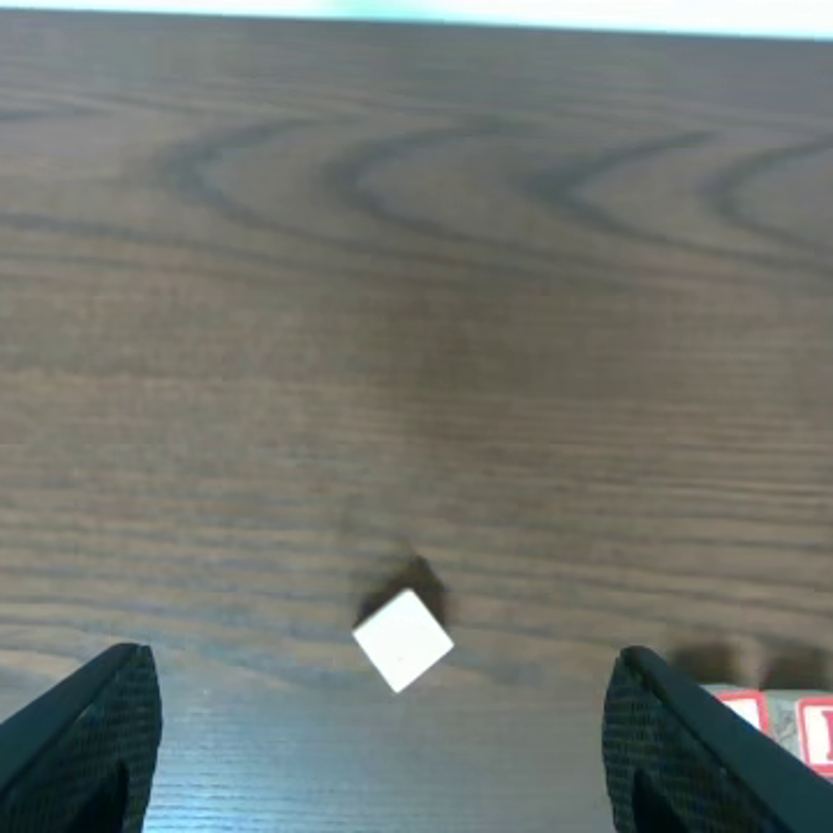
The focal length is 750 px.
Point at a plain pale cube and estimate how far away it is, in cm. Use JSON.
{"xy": [403, 639], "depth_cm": 30.8}
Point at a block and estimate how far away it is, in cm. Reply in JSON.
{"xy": [820, 720], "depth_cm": 30.9}
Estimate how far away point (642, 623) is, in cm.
34.5
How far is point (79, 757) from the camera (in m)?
0.073
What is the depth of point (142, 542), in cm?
34.2
